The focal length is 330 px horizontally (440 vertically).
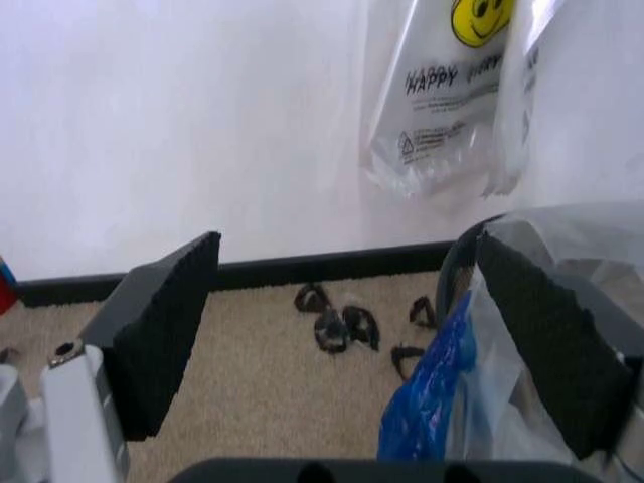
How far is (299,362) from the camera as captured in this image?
20.99 inches

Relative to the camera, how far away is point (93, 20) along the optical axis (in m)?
0.40

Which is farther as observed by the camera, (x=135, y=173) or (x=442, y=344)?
(x=135, y=173)

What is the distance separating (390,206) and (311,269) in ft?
0.56

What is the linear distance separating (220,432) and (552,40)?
622 mm

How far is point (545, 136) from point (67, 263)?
0.83m

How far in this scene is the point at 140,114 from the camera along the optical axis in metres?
0.46

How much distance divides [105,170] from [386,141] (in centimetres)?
42.1

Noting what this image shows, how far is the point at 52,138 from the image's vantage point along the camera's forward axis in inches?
18.29

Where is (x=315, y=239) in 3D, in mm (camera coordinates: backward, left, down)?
(-591, 10, -4)

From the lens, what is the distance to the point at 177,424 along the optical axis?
0.48 meters

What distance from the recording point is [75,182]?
1.641 ft

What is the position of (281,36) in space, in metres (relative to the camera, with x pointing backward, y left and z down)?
(-0.421, 0.051, -0.199)

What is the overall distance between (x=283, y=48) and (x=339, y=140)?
128mm

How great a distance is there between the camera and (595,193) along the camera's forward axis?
59.2 centimetres

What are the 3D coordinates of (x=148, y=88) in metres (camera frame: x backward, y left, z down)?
(-0.440, 0.234, -0.157)

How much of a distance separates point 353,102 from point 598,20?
33.7cm

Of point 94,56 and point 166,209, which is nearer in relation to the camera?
point 94,56

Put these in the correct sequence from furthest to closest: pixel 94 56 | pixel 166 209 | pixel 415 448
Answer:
pixel 166 209, pixel 94 56, pixel 415 448

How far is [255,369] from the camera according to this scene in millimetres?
527

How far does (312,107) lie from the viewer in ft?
1.54

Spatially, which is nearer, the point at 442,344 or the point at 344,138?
the point at 442,344

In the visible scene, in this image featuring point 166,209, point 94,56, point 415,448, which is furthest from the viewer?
point 166,209
